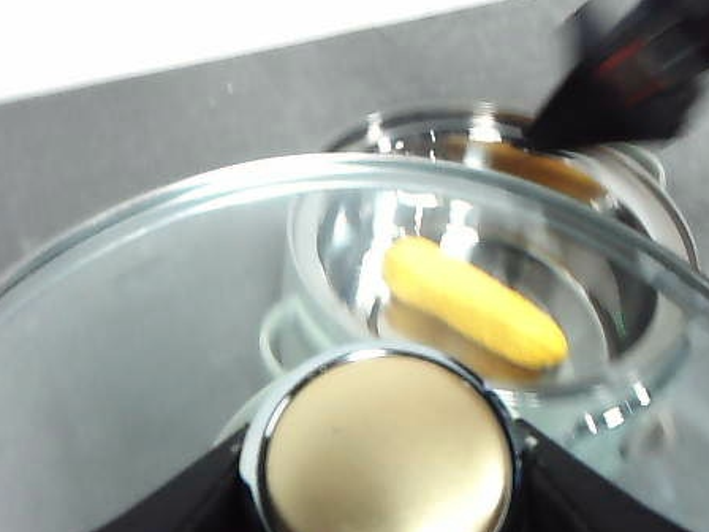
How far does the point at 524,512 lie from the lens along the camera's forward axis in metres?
0.109

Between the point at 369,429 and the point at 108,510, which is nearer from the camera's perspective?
the point at 369,429

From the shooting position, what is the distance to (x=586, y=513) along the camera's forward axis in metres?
0.092

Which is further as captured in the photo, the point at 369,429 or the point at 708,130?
the point at 708,130

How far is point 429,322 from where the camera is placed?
0.430 m

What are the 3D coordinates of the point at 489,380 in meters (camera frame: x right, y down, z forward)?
(0.078, 0.066, 0.408)

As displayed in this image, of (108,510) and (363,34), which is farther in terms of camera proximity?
(363,34)

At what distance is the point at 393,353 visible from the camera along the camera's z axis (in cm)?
11.2

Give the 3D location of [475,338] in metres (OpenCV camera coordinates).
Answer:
(0.071, 0.042, 0.415)

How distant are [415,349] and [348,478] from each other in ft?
0.081

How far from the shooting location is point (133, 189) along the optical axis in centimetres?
63.5

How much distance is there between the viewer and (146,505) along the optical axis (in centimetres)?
9.7

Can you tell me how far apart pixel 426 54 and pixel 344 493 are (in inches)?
29.96

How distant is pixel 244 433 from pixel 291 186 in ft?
0.312

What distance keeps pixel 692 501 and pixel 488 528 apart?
1.322 feet

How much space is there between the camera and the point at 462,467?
9.9 centimetres

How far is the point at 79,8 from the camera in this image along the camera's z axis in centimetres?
68.0

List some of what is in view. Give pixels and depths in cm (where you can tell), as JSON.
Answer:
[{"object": "pot", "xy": [641, 260], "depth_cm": 19.1}, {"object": "glass lid", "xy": [103, 379]}]
